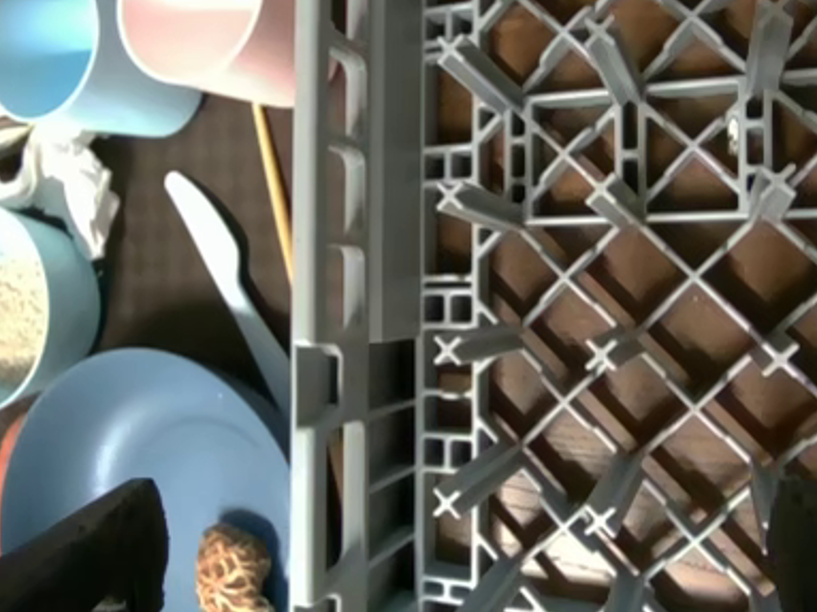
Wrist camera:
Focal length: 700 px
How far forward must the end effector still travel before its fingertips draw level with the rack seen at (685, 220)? Approximately 0.206 m
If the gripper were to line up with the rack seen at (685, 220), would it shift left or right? Right
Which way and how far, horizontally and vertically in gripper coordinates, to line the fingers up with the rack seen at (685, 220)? 0.092 m to the right, 0.028 m down
